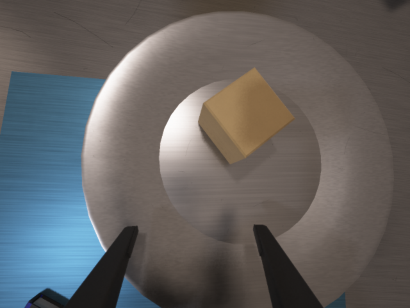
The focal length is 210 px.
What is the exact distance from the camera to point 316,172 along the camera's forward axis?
0.622ft

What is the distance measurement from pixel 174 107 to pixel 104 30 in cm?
9.7

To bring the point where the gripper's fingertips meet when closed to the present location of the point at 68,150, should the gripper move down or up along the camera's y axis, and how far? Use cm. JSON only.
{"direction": "up", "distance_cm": 4.9}

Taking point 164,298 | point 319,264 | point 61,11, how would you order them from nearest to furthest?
1. point 164,298
2. point 319,264
3. point 61,11

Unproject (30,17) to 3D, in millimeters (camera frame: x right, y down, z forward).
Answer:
(-153, -120, 185)

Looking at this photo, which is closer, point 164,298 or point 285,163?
point 164,298

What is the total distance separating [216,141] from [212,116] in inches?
1.31

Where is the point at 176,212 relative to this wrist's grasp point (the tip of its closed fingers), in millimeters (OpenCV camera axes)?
(-17, 0, 35)

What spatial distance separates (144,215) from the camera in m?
0.161

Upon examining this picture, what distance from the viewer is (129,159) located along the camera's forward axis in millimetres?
165

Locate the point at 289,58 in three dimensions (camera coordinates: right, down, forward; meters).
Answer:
(0.077, -0.087, 0.192)

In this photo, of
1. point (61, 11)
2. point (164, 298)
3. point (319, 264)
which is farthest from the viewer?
point (61, 11)

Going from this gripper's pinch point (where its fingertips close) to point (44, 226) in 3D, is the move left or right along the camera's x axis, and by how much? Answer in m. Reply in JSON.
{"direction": "left", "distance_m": 0.117}

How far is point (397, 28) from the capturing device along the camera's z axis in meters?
0.230

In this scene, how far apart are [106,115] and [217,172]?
0.322ft

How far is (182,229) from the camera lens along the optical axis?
0.168m

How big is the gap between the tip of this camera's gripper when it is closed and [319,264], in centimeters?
11.0

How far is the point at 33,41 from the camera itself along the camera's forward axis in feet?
0.597

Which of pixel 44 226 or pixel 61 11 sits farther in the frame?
pixel 61 11

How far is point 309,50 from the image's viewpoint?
0.624 feet

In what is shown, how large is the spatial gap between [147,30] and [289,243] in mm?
226

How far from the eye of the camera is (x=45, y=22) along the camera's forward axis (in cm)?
18.6

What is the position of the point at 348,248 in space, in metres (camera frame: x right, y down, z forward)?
(0.116, 0.076, 0.170)

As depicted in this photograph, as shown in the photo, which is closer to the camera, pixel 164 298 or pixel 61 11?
pixel 164 298

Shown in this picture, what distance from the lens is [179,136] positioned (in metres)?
0.180

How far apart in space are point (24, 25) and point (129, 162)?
0.506 feet

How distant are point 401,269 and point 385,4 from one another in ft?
0.896
